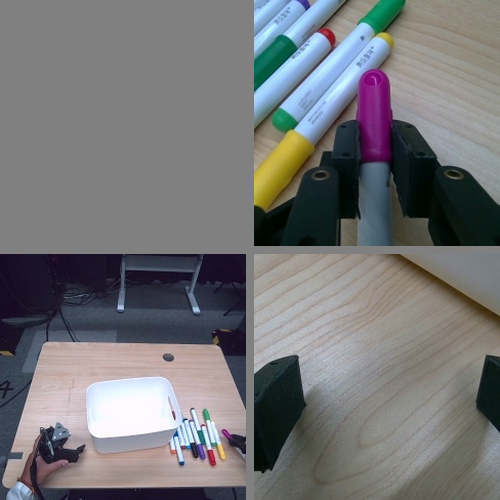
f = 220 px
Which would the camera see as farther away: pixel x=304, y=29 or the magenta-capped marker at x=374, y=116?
pixel x=304, y=29
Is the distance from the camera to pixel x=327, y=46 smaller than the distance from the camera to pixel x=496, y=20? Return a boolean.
true
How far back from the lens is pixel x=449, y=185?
approximately 64mm
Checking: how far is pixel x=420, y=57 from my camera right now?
approximately 160mm
